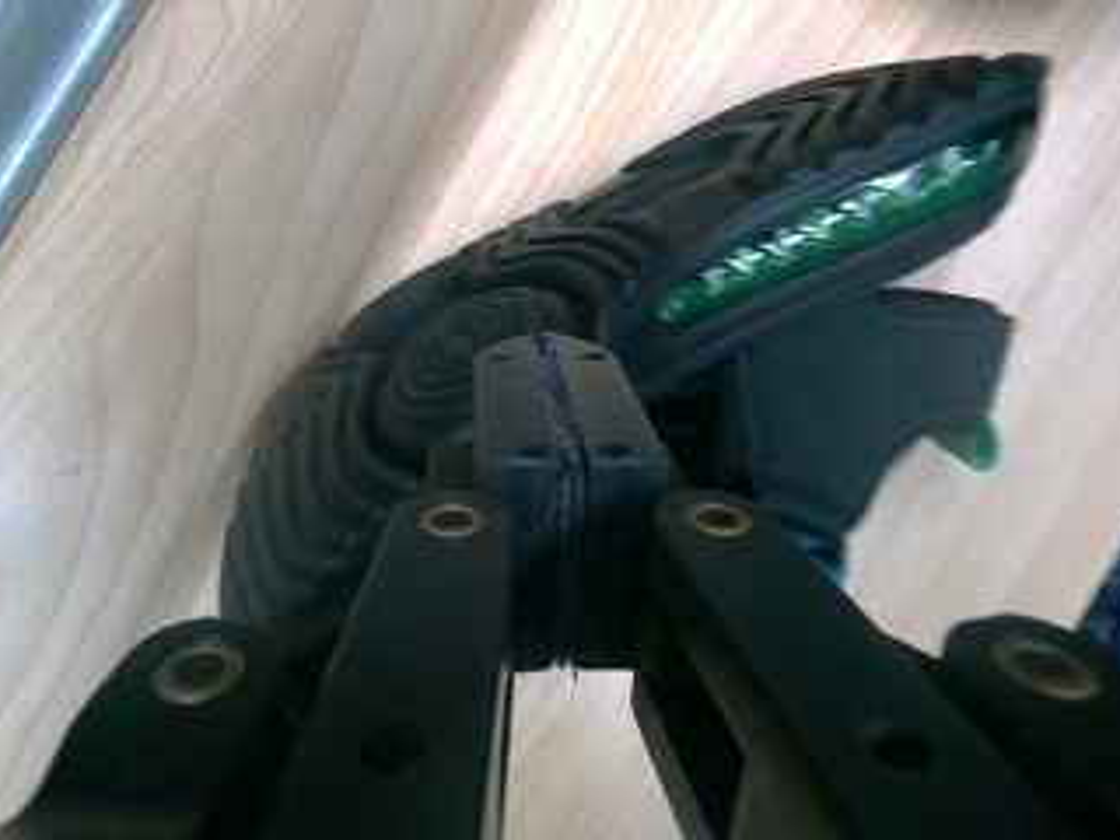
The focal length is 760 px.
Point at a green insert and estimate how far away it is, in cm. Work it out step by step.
Location: (890, 201)
Endpoints: (660, 310), (1012, 146)
Size in the image = sqrt((1012 - 660)^2 + (310 - 146)^2) = 388 px
True size: about 6.9 cm
Depth = focal length * true size / size in the image = 760 * 6.9 / 388 = 13.5 cm
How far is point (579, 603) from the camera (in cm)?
8.9
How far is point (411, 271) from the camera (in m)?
0.19
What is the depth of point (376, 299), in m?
0.18
